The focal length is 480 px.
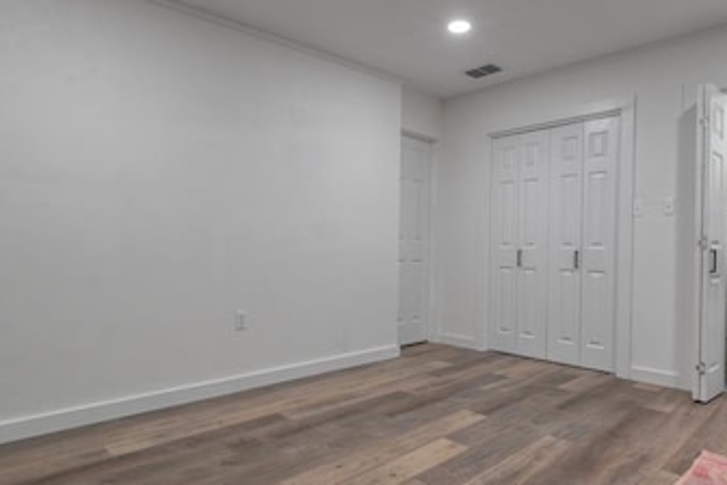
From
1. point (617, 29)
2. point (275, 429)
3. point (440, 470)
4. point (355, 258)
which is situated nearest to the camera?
point (440, 470)

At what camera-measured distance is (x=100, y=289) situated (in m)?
2.96

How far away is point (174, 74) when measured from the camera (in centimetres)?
324

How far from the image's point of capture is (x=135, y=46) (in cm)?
310

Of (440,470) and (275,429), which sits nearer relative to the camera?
(440,470)

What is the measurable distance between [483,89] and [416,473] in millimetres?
3768

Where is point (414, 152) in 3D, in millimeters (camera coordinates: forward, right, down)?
(5038, 587, -937)

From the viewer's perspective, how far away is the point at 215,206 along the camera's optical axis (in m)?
3.39

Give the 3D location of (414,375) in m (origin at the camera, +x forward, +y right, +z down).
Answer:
(3.75, 0.44, 1.06)

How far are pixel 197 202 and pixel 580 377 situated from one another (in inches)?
123

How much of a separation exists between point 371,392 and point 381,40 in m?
2.59

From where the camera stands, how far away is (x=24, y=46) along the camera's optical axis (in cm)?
278

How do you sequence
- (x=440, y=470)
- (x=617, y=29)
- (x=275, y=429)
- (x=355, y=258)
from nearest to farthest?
(x=440, y=470) < (x=275, y=429) < (x=617, y=29) < (x=355, y=258)

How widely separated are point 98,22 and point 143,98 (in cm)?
45

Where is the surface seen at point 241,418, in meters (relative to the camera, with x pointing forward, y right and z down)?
(2.91, -0.69, 1.05)

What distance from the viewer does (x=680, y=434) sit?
243 cm

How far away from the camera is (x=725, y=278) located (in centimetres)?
312

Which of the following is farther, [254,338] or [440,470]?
[254,338]

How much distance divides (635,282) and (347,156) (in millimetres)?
2532

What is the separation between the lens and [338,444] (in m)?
2.47

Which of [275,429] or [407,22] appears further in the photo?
[407,22]

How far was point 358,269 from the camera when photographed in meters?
4.15

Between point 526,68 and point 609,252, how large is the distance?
68.6 inches
